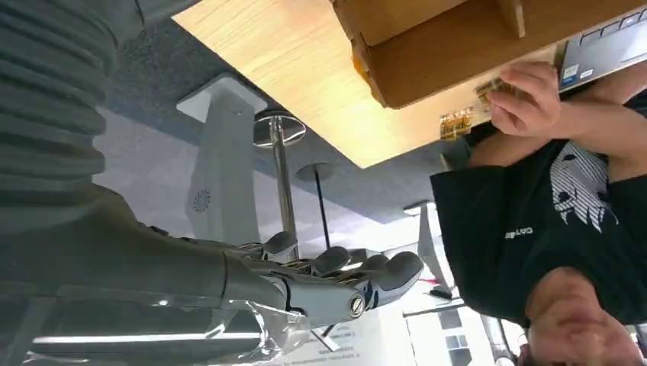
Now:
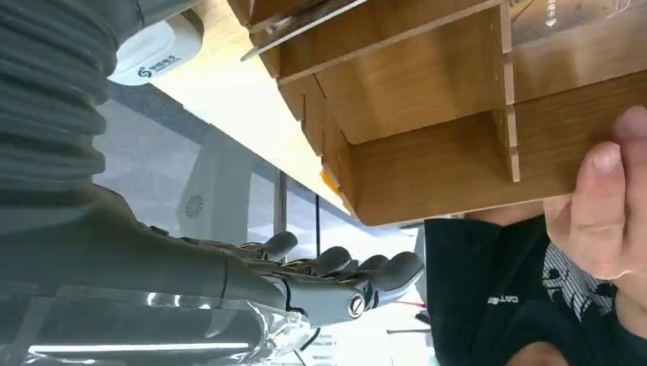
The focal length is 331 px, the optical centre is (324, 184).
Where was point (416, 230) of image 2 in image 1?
[419, 210]
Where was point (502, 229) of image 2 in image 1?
[505, 169]
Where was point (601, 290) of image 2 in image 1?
[609, 205]
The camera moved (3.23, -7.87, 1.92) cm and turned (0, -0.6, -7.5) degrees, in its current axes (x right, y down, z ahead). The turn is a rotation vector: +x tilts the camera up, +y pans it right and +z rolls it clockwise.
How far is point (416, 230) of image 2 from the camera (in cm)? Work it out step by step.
In image 1: (419, 210)
Lens distortion: small
Without the rotation = (419, 210) rotated by (0, 0.6, 7.5) degrees = (419, 223)
Parallax in y = 223 - 230 = -7 px, too small to triangulate
Depth: about 372.1 cm
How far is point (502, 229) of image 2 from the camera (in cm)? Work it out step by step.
In image 1: (505, 169)
Lens distortion: small
Without the rotation = (505, 169) rotated by (0, 0.6, 7.5) degrees = (510, 193)
Parallax in y = 193 - 229 = -36 px
Pixels from centre = 193 - 184 = 9 px
Depth = (focal length * move down - pixels from centre * move ahead) / parallax = (331 * (-7.87) - 9 * 1.92) / (-36) = (-2604.97 - 17.28) / (-36) = -2622.25 / (-36) = 72.8 cm
